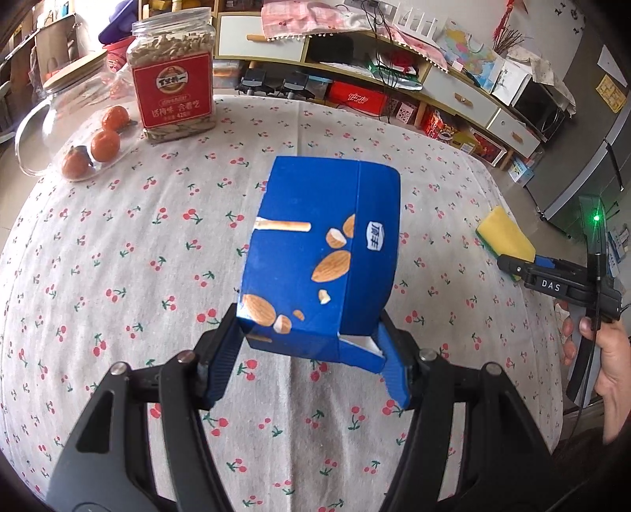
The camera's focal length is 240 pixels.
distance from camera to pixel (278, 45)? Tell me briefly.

Approximately 72.6 centimetres.

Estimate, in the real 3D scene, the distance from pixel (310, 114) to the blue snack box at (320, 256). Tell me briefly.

About 27.0 centimetres.

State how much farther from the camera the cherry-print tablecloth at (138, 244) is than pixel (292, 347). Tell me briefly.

About 5.6 centimetres.

